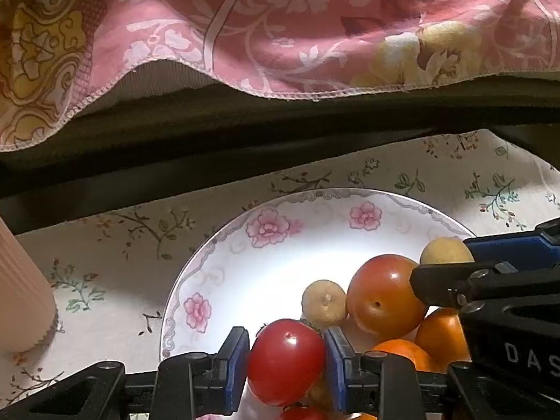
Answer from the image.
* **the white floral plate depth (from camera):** 22 cm.
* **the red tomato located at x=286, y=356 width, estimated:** 3 cm.
